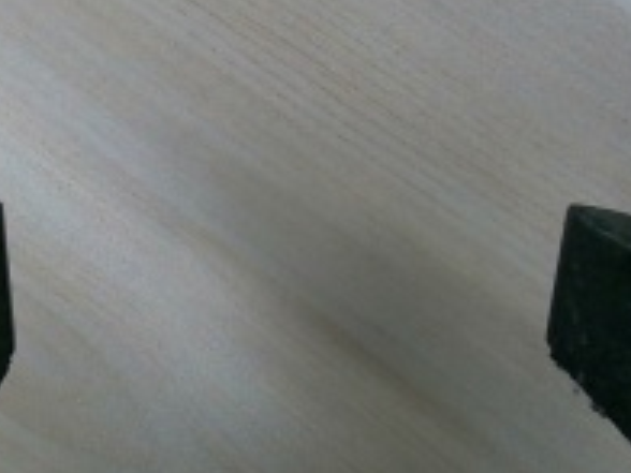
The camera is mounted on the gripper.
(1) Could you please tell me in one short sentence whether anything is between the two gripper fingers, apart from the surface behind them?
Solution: No, there is no object between the two gripper fingers.
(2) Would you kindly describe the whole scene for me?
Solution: The camera looks at a pale, greyish-beige surface with wood grain running diagonally across it. Dark gripper fingers show at the left and right edges, with the right one more visible and a little rough along its lower edge. A soft shadow falls on the surface, and no other objects are clearly visible.
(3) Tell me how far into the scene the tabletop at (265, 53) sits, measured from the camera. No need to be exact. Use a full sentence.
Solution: The distance from the camera to the tabletop at (265, 53) is 14 centimetres.
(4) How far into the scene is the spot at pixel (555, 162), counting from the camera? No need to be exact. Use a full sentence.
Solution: The z-distance from the camera to the spot at pixel (555, 162) is 14 centimetres.
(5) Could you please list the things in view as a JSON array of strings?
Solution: ["wood-grained surface", "left gripper finger", "right gripper finger"]
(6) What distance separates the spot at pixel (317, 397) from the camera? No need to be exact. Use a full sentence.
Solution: From the viewpoint of this photo, the spot at pixel (317, 397) is 15 centimetres away.
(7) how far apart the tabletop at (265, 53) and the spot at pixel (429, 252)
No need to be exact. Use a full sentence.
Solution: The vector from the tabletop at (265, 53) to the spot at pixel (429, 252) has a length of 5 centimetres.
